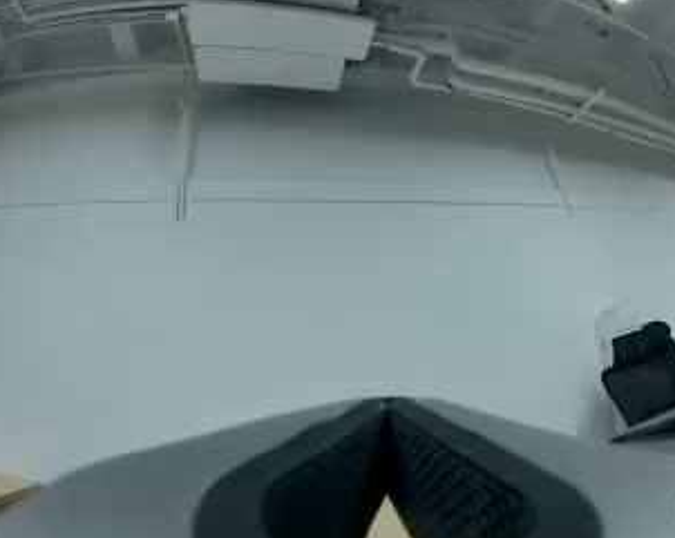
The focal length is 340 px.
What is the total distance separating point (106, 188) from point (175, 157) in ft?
1.176

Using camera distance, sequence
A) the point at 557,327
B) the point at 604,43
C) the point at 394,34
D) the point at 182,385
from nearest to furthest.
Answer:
the point at 182,385
the point at 394,34
the point at 557,327
the point at 604,43

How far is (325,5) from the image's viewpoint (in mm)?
1238

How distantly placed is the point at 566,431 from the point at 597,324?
0.660m

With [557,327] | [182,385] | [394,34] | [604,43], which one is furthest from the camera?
[604,43]

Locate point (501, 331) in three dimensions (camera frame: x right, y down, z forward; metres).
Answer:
(0.789, 0.317, 1.512)

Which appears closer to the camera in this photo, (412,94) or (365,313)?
(365,313)

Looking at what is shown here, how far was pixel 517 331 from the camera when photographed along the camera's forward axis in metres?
1.529

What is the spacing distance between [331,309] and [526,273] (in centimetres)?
107.6

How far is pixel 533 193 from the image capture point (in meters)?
1.880

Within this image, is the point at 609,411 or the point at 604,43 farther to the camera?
the point at 604,43

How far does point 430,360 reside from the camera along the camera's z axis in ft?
4.638

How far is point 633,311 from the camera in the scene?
57.42 inches

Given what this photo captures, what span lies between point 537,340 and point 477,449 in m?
1.781

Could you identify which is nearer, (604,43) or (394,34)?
(394,34)

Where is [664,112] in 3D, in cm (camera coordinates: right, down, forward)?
(313.8, -148.0, 215.1)

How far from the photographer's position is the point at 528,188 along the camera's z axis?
188.8 cm

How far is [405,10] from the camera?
1.455 metres

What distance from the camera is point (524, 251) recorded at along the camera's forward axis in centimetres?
170.7

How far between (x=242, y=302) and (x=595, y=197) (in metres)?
2.440

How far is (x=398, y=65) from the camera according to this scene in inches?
74.65

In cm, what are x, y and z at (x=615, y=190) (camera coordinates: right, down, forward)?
(219.5, -59.4, 209.6)

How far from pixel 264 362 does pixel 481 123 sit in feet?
6.477
